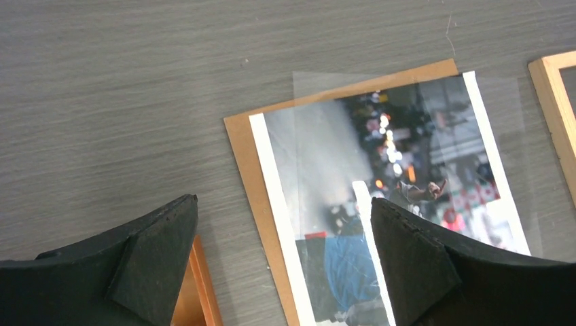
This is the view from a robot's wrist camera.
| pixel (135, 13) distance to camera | 0.319 m |
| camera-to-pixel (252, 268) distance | 0.306 m |
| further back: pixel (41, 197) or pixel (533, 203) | pixel (533, 203) |
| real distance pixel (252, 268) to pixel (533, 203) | 0.366 m |
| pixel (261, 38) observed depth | 0.340 m |
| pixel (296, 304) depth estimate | 0.307 m |
